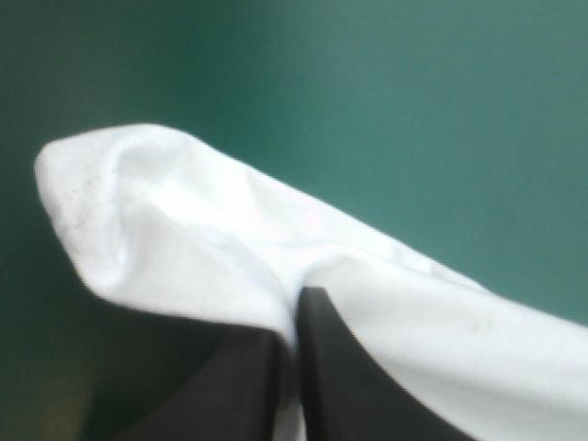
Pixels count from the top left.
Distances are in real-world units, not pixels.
I'm wondering how far the spot at pixel [143, 209] is from the spot at pixel [511, 320]. Reply in plain English. Straight-line distance, the spot at pixel [511, 320] to the spot at pixel [143, 209]: 10.3 centimetres.
Can you tell how far the spot at pixel [143, 209] is from the camera? Answer in a sentence. The spot at pixel [143, 209] has a depth from the camera of 12.8 centimetres.
Tell me if the spot at pixel [455, 133] is beyond 30 centimetres from the camera. Answer yes or no. No.
How far does the spot at pixel [523, 124] lie from the point of view of this shot? Answer in a sentence. The photo places the spot at pixel [523, 124] at a depth of 14.0 centimetres.
The spot at pixel [523, 124] and the spot at pixel [30, 85]: distance? Answer in a sentence. Between the spot at pixel [523, 124] and the spot at pixel [30, 85], the distance is 14.9 centimetres.
Range to the spot at pixel [93, 268]? Answer in a sentence. Along the camera's viewing axis, the spot at pixel [93, 268] is 12.9 centimetres out.
